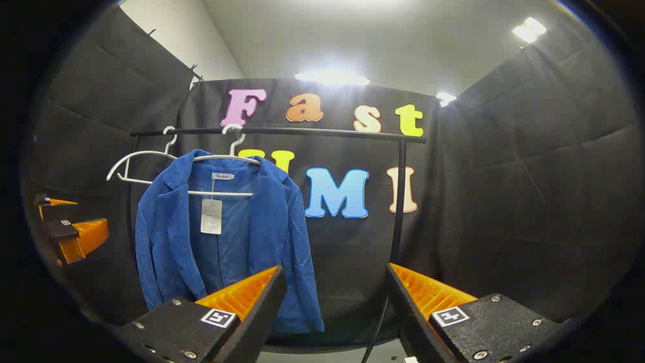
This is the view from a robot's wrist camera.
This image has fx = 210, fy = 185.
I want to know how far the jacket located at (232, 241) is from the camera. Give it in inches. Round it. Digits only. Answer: 18
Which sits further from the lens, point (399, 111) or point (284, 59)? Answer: point (284, 59)
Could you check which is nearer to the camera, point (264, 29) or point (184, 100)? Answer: point (184, 100)
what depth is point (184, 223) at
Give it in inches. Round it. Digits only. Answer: 13
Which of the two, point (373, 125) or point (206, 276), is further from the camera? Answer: point (373, 125)
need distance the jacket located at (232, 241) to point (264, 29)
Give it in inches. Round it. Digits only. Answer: 103
